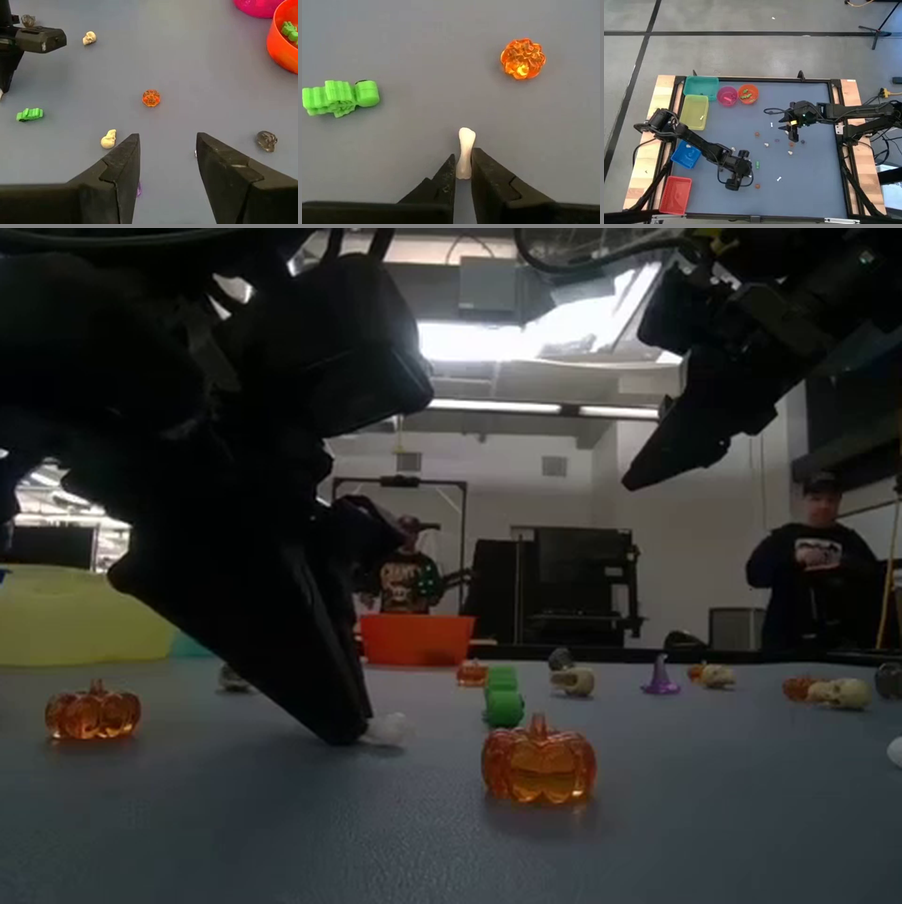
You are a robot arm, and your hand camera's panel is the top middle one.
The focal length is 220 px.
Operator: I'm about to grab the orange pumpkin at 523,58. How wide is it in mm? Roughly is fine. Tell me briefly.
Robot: Approximately 22 millimeters.
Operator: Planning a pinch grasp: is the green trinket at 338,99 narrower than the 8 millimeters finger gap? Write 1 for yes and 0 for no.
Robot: 0
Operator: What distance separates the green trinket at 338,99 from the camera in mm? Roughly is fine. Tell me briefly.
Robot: Roughly 99 millimeters.
